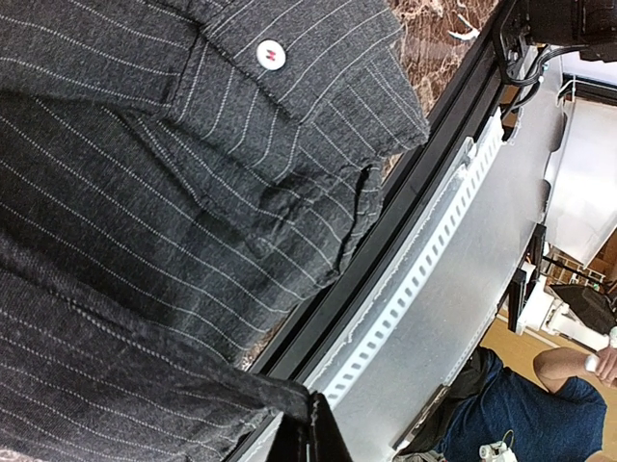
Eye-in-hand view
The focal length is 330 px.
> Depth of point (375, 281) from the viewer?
roughly 22.9 cm
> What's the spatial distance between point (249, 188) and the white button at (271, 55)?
roughly 5.3 cm
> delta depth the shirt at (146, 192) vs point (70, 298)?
roughly 2.2 cm
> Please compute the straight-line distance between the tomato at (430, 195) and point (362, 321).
I don't see any tomato in this image.
